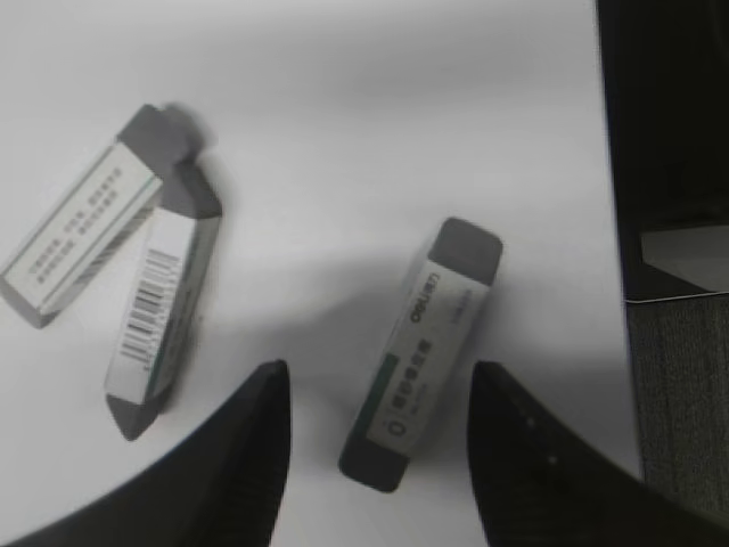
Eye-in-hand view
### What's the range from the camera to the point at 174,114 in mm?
135 mm

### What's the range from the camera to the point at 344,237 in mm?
135 mm

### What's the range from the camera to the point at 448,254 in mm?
126 mm

